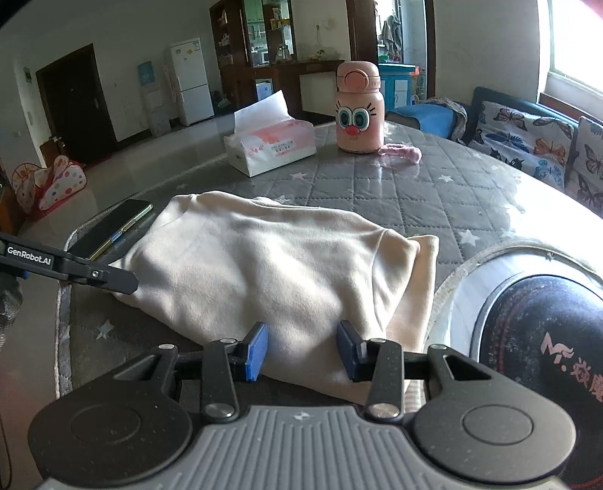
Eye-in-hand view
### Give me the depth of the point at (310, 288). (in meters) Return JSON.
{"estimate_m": 0.190}

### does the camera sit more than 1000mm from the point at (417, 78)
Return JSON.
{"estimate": true}

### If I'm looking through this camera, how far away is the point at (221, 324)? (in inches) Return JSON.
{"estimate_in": 7.2}

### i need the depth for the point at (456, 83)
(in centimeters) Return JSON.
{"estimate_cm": 143.3}

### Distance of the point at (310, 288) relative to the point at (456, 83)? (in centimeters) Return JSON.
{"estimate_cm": 206.7}

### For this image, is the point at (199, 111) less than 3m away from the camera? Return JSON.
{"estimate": false}

